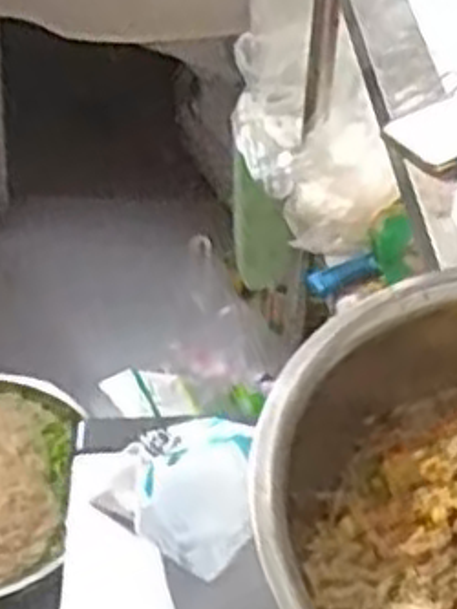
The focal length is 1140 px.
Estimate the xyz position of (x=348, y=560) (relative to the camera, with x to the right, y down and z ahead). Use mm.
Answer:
(72, 151, 700)

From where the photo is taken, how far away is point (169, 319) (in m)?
1.881

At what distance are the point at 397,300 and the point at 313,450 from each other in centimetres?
11.3

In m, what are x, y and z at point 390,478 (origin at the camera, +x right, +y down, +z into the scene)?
(0.104, 0.110, 0.748)

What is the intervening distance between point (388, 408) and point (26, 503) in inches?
38.81

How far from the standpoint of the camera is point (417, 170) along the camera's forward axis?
1046 millimetres

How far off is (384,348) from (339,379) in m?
0.038

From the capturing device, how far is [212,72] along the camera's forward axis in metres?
2.048

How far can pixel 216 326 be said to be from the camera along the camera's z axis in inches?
73.55

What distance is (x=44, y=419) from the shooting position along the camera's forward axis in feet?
5.990

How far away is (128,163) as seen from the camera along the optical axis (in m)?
2.182

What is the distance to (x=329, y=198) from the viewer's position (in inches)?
58.82

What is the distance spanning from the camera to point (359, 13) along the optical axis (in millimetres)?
1255

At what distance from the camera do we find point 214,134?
2129 mm

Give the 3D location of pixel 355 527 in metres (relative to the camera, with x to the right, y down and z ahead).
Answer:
(0.078, 0.135, 0.719)
